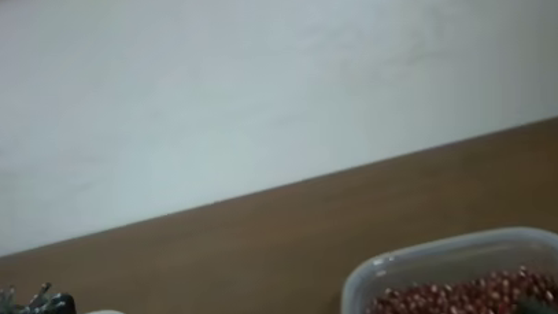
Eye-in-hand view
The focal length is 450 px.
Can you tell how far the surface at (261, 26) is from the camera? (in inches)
23.0 in
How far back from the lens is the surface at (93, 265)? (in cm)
64.0 cm
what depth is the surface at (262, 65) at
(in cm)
60.4 cm
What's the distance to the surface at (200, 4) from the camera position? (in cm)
58.0 cm
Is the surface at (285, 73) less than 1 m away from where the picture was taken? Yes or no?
yes
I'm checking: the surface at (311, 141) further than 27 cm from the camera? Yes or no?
yes
